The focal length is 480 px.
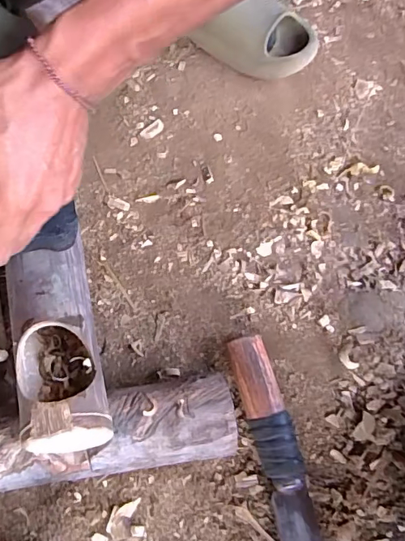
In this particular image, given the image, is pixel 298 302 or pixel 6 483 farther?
pixel 298 302

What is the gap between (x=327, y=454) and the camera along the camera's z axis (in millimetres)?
468

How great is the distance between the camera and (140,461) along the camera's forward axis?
0.402 metres

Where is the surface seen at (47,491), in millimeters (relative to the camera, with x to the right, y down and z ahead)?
(-145, 206, 417)

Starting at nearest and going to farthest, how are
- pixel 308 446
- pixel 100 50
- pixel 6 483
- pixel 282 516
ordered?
1. pixel 100 50
2. pixel 6 483
3. pixel 282 516
4. pixel 308 446

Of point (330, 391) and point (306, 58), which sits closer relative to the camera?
point (330, 391)

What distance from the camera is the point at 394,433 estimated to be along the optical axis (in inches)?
18.79

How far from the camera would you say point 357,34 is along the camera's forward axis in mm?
669

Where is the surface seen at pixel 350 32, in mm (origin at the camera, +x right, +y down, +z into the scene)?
(179, -298, 667)

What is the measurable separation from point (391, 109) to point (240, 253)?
262 mm

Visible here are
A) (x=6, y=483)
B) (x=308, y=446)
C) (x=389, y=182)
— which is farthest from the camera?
(x=389, y=182)

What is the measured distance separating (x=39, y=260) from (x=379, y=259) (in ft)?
1.156

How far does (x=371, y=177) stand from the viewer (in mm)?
581

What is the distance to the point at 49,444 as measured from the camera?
0.345m

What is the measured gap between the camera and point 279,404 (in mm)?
449

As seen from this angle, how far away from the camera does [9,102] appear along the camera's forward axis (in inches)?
9.78

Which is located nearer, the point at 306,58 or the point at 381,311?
the point at 381,311

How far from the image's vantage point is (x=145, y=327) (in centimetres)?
49.1

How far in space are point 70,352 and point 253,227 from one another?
9.64 inches

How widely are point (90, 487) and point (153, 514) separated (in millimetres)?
63

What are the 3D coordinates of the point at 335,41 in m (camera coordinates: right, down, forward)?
(0.159, -0.283, 0.656)

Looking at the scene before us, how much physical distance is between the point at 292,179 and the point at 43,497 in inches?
16.66
